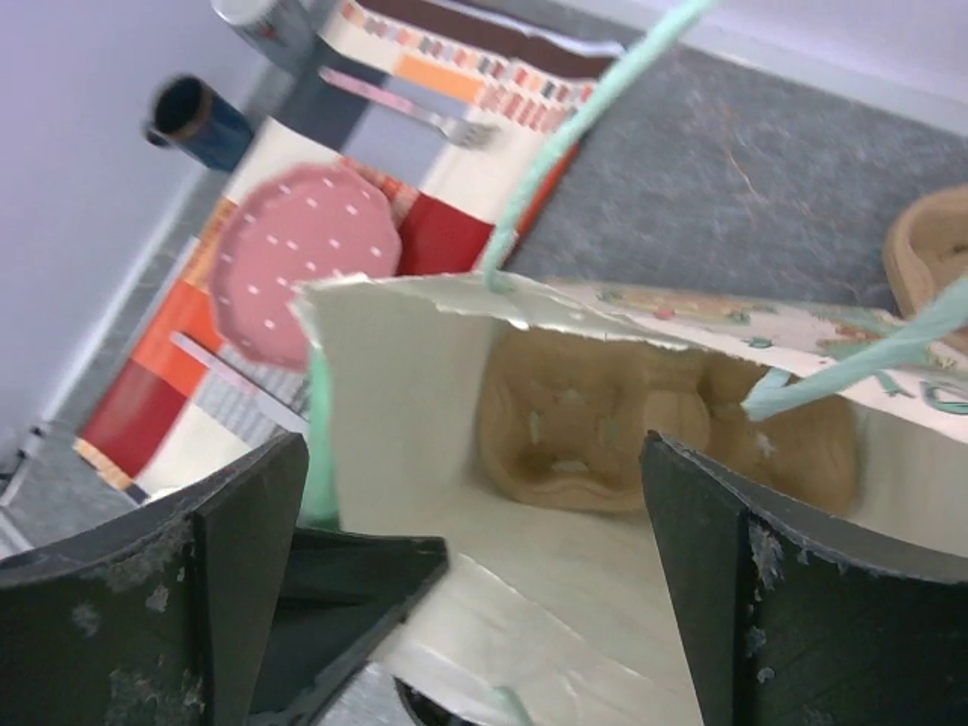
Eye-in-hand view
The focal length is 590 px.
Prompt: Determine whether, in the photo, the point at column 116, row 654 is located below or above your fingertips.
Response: Below

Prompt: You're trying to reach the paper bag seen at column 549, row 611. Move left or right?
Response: Right

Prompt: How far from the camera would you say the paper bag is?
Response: Approx. 8.6 in

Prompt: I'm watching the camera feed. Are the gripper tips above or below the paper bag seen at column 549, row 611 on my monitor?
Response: Above

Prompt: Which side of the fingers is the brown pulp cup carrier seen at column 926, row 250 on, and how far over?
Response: Right: 11.7 in

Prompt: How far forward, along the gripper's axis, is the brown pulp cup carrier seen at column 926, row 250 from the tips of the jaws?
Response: Approx. 8.9 in

